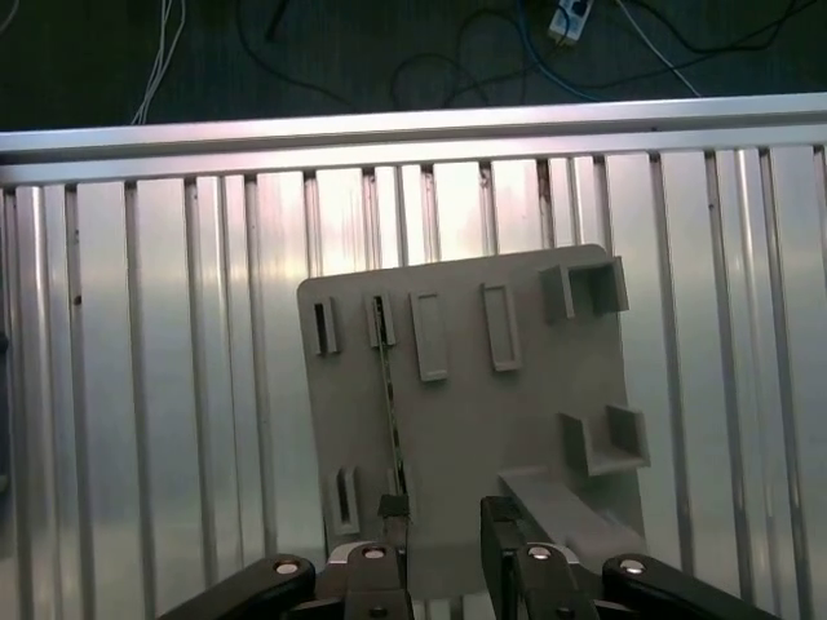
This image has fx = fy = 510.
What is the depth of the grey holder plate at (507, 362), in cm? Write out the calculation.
Actual span: about 19.9 cm
Opposite edges: (317, 445), (626, 407)
Span in pixels = sqrt((626 - 317)^2 + (445 - 407)^2) = 311 px
Depth = focal length * actual span / span in pixels = 510 * 19.9 / 311 = 32.6 cm
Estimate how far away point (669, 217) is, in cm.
35.0
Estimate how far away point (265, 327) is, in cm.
33.9
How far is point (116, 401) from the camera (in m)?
0.333
